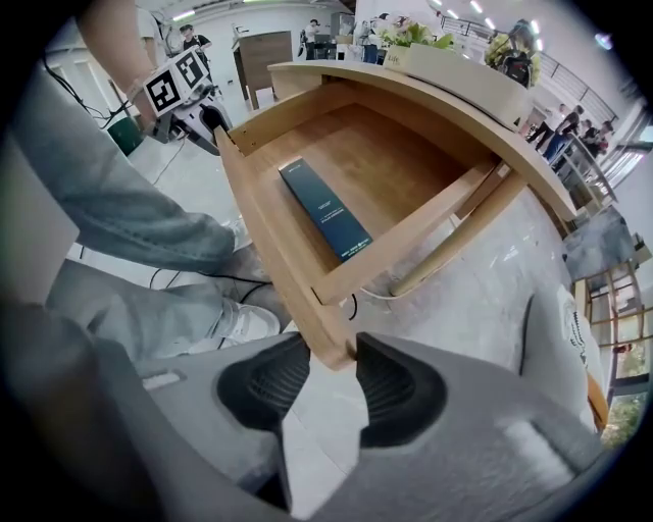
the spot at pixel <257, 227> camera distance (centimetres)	12.2
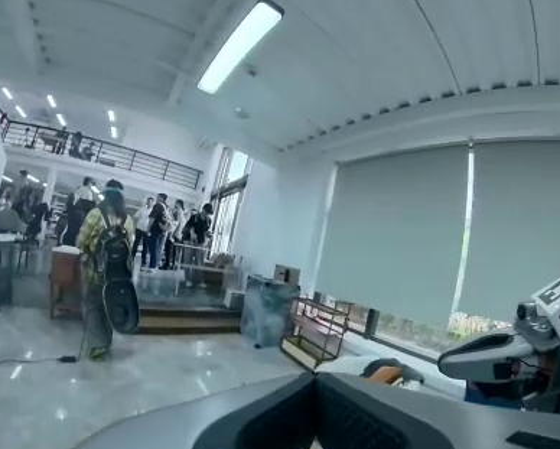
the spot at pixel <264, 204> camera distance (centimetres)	421.3
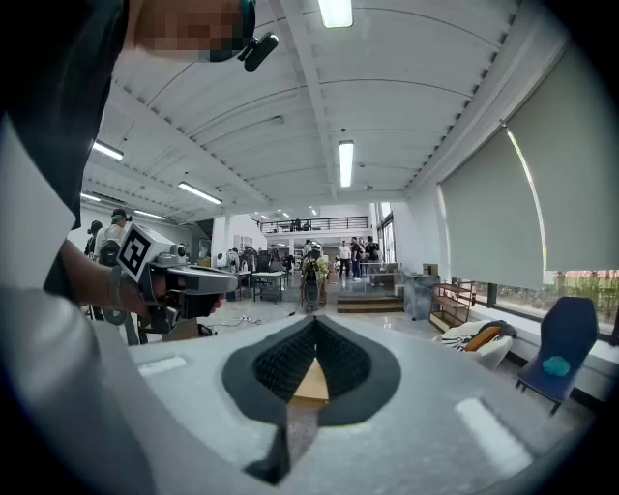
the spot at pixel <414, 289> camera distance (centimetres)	231.4
